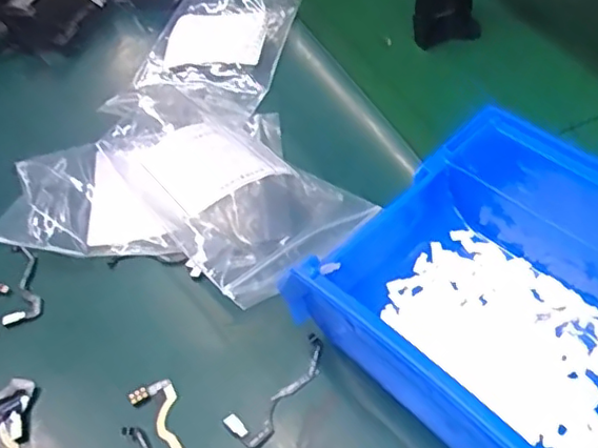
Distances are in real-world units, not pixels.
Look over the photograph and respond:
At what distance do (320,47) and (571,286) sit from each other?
238mm

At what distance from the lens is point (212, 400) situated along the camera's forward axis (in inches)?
10.76

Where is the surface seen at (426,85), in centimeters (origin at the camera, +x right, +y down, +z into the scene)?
(8.2, -8.8, 40.1)

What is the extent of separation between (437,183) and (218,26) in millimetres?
233

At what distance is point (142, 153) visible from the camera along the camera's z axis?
0.33m

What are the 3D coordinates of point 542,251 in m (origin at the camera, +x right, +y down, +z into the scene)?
(0.110, 0.013, 0.284)

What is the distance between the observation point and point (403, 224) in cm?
28.3

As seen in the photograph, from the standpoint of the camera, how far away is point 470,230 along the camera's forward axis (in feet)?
0.98

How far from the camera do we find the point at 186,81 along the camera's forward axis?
430mm

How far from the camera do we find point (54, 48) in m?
0.49

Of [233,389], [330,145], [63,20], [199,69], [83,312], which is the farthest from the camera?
[63,20]

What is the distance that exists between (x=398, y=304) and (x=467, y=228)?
5.2cm

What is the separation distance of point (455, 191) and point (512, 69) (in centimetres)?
15.5

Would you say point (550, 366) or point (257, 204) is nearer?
point (550, 366)

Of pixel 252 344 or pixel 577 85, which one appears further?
pixel 577 85

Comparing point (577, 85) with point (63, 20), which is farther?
point (63, 20)

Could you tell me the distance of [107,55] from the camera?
0.50 m

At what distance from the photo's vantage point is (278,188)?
34.6cm

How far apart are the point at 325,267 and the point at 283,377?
51 millimetres

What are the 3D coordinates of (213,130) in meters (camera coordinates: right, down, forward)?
(-0.043, -0.047, 0.327)

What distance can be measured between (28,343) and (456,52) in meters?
0.32

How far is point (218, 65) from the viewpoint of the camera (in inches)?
16.98

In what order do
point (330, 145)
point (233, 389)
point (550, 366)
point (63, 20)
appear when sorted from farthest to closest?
point (63, 20) → point (330, 145) → point (233, 389) → point (550, 366)
